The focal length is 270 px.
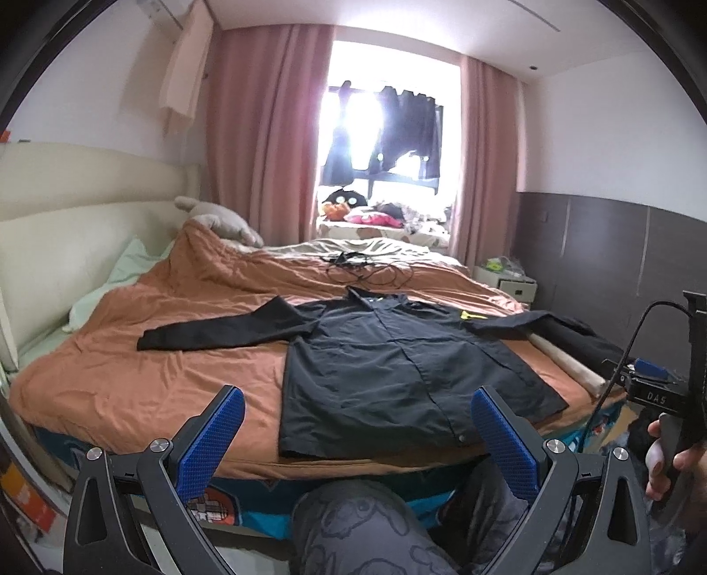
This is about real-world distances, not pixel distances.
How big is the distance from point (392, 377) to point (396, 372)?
0.063ft

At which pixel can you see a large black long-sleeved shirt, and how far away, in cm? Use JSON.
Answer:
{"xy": [397, 367], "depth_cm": 55.6}

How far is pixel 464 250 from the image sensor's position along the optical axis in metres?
2.048

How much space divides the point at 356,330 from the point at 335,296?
32.8 cm

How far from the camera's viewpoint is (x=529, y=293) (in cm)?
180.7

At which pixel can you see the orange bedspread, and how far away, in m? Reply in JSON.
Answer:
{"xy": [155, 367], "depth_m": 0.458}

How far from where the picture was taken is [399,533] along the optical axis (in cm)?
23.0

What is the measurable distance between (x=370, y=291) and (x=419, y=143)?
1782 millimetres

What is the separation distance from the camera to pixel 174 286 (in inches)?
36.70

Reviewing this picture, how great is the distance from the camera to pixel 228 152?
1.591m

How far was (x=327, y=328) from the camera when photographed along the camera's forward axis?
736 millimetres

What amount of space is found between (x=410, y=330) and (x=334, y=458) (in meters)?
0.487

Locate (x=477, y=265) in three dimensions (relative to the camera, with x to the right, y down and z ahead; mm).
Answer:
(1031, -351, 2090)

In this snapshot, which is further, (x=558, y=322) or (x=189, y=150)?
(x=189, y=150)

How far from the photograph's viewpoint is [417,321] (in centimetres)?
84.3

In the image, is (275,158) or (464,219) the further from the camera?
(464,219)

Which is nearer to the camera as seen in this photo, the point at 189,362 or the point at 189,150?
the point at 189,362

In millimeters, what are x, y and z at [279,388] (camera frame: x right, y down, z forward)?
(-140, 151, 474)

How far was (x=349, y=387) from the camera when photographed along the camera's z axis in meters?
0.484
